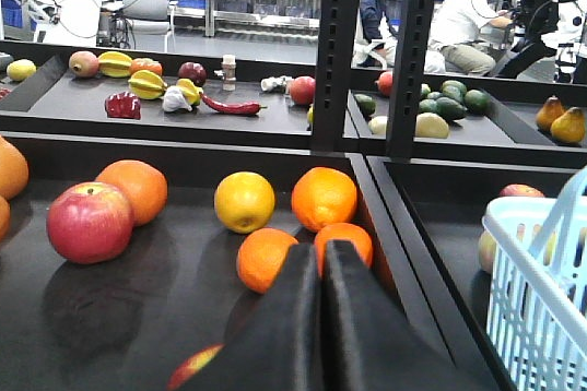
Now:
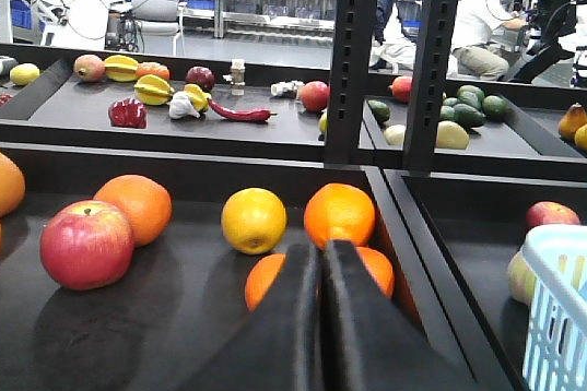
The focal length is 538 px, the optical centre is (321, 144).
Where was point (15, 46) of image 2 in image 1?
[11, 43]
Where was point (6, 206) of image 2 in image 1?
[12, 189]
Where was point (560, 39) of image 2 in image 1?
[543, 37]
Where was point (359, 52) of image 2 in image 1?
[342, 46]
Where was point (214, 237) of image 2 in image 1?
[207, 219]
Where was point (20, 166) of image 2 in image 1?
[23, 153]
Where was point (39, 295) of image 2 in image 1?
[46, 268]
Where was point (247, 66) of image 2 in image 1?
[238, 62]
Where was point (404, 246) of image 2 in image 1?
[383, 223]
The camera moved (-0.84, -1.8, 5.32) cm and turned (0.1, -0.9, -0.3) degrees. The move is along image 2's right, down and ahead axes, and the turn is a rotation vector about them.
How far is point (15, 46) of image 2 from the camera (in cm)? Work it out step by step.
Match in image 1: (11, 43)
Lens distortion: small
With the camera's turn undone = (11, 43) rotated by (-0.1, 0.9, 0.3) degrees = (23, 43)
Disparity in x = 23 − 15 = 8 px, too small to triangulate
Depth ≈ 151.6 cm
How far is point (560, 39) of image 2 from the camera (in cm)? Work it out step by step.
Match in image 1: (543, 37)
Lens distortion: small
With the camera's turn undone = (543, 37) rotated by (-0.1, 0.9, 0.3) degrees = (553, 38)
Disparity in x = 553 − 560 = -7 px, too small to triangulate
Depth ≈ 254.6 cm
